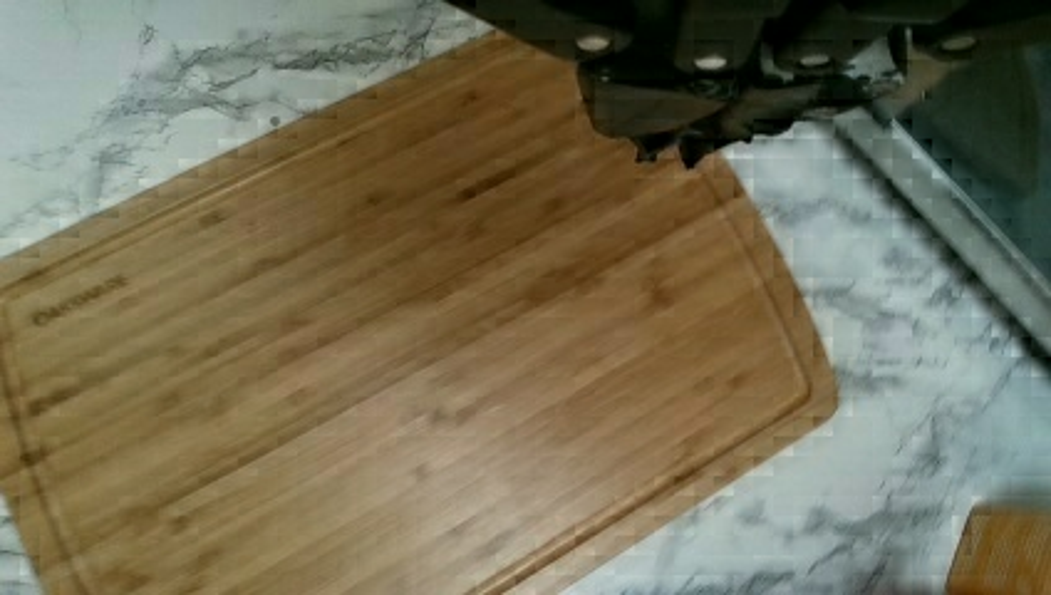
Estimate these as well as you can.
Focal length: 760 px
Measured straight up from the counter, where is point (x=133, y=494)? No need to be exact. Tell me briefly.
Measured up from the counter, point (x=133, y=494) is at 17 mm.
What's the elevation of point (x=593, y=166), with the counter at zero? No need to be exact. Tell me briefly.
Relative to the counter, the height of point (x=593, y=166) is 17 mm.
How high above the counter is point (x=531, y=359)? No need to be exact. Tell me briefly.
Relative to the counter, the height of point (x=531, y=359) is 19 mm.
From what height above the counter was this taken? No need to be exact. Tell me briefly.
The camera is 436 mm above the counter.
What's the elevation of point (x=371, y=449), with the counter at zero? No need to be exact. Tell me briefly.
Relative to the counter, the height of point (x=371, y=449) is 19 mm.
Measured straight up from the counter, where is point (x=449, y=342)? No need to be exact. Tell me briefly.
Point (x=449, y=342) is 18 mm above the counter.
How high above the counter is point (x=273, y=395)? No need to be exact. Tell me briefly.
Relative to the counter, the height of point (x=273, y=395) is 18 mm.
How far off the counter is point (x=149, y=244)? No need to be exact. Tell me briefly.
Relative to the counter, the height of point (x=149, y=244) is 15 mm.
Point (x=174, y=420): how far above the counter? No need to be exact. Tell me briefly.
Point (x=174, y=420) is 17 mm above the counter.
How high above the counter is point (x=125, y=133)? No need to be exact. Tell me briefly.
Relative to the counter, the height of point (x=125, y=133) is 0 mm.
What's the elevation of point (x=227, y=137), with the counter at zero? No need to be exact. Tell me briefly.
Relative to the counter, the height of point (x=227, y=137) is 0 mm.
